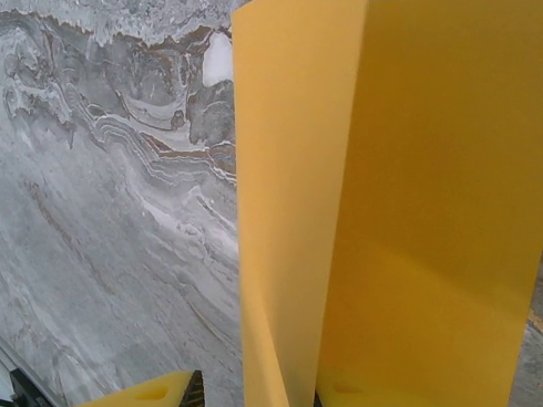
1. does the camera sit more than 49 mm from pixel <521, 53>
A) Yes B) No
A) Yes
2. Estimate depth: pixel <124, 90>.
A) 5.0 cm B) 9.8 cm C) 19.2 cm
C) 19.2 cm
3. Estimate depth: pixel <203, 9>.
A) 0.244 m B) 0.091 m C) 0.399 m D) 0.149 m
D) 0.149 m
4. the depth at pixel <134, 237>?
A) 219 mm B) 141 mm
A) 219 mm
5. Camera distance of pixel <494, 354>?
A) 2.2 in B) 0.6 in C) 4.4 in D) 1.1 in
C) 4.4 in
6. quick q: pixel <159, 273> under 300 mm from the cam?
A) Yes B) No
A) Yes
